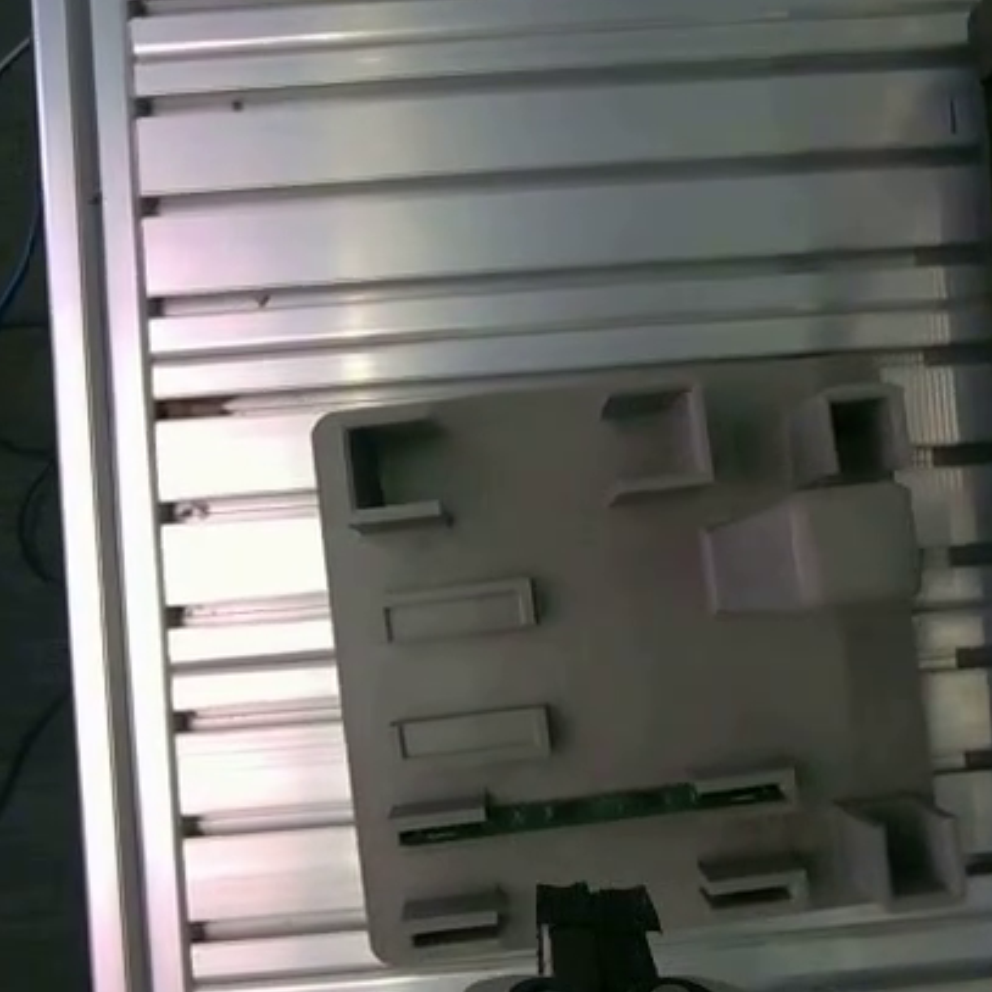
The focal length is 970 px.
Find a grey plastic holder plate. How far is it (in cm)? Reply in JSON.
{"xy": [561, 717], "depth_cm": 35.9}
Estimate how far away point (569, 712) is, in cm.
35.9
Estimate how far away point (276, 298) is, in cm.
37.6
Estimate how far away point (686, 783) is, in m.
0.36
